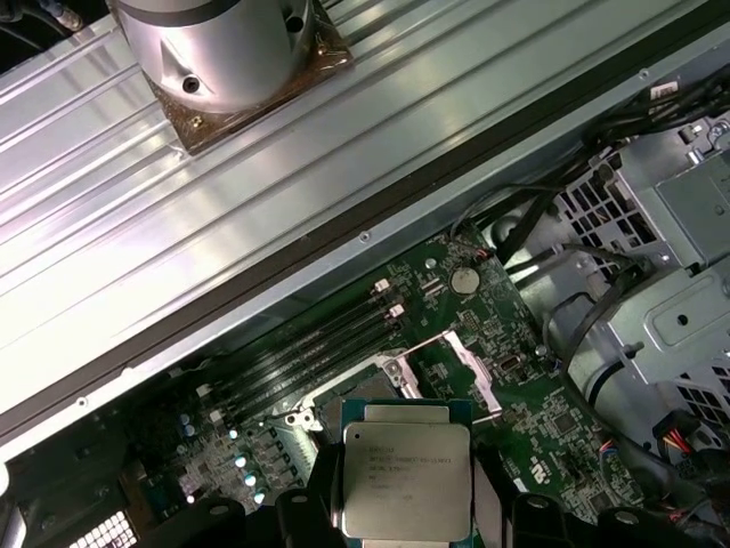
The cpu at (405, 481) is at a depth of 147 mm.
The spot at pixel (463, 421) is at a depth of 163 mm.
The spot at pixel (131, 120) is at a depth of 380 mm.
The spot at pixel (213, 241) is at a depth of 365 mm.
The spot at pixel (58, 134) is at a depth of 382 mm.
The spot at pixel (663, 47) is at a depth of 192 mm.
